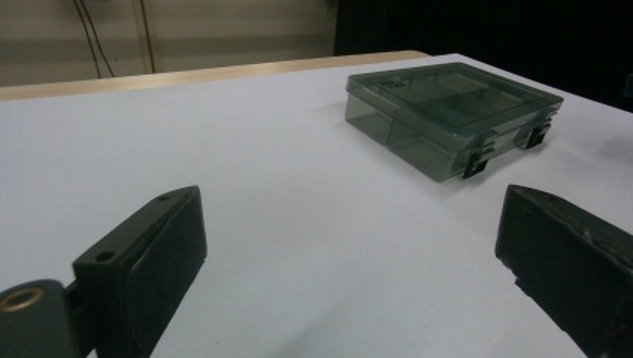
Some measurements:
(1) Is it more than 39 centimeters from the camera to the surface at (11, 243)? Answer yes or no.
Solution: no
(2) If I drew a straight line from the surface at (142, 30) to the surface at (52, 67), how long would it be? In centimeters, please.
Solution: ~33.5 centimeters
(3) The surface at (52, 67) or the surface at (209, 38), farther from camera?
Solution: the surface at (209, 38)
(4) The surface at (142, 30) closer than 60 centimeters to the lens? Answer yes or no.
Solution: no
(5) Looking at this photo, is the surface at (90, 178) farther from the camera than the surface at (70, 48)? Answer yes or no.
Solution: no
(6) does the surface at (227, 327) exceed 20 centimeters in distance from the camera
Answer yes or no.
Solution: no
